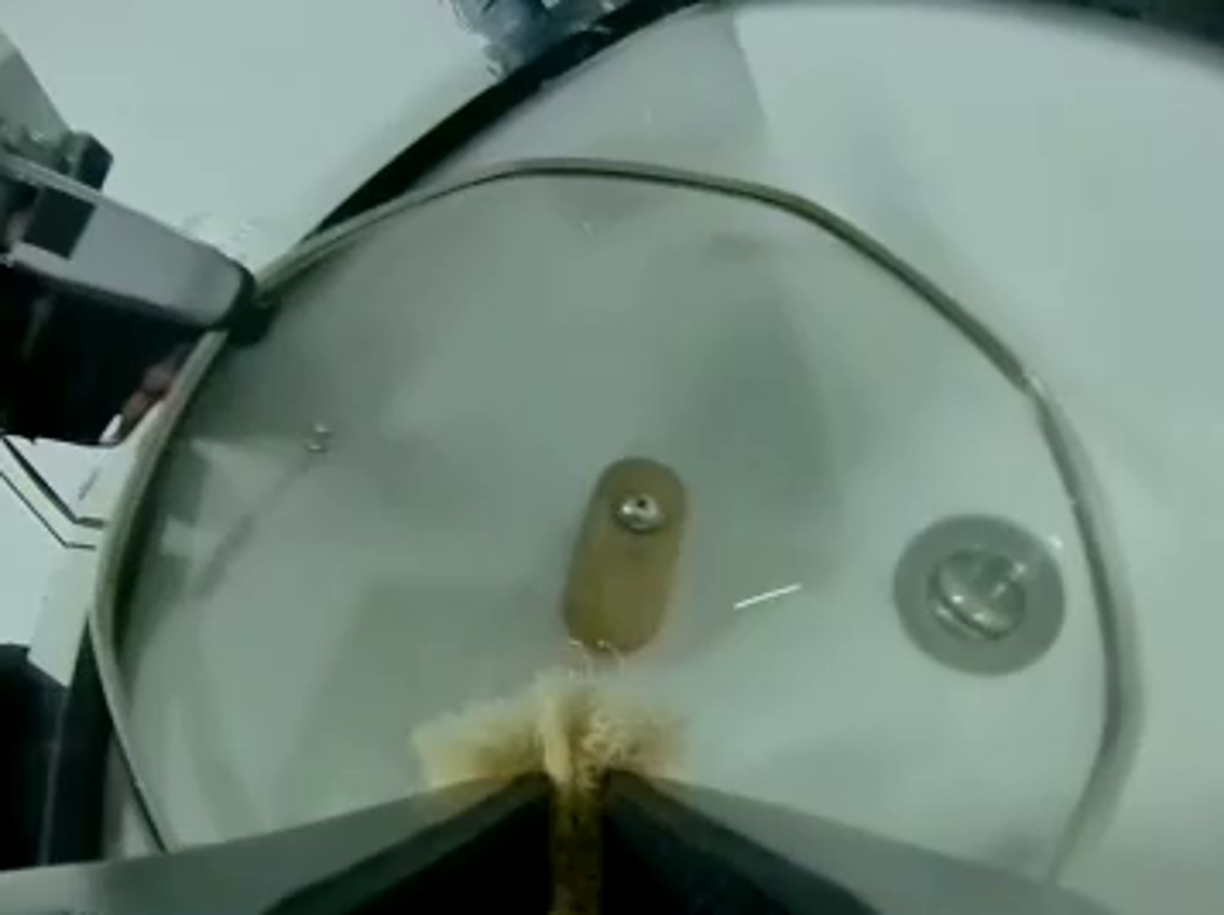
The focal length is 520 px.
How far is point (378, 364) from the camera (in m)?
0.227
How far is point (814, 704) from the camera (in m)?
0.160
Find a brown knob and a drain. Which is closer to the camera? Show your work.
Brown knob: at (632, 550), depth ≈ 19.5 cm
Drain: at (982, 587), depth ≈ 15.3 cm
Comparison: 15.3 < 19.5
Answer: drain
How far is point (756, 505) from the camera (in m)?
0.191
